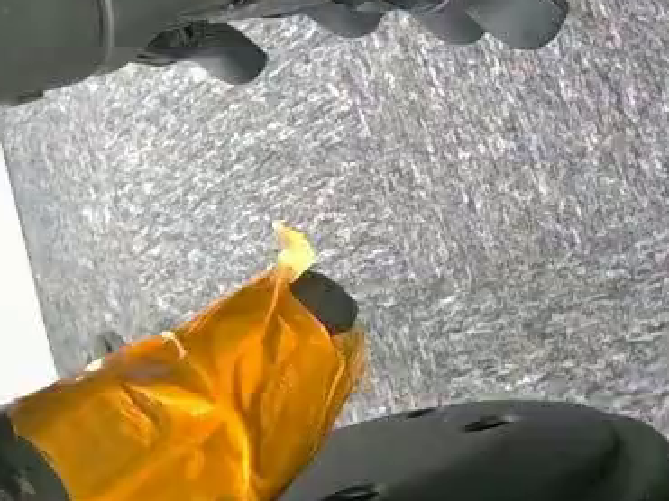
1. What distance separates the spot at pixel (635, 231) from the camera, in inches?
18.7 inches
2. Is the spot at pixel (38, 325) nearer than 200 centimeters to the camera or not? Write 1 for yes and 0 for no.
1
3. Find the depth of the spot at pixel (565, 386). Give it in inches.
20.6 inches
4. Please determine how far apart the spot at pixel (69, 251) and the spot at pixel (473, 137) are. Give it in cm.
61.3 centimeters
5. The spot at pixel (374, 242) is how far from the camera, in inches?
24.6 inches
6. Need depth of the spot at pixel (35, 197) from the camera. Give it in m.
1.020 meters
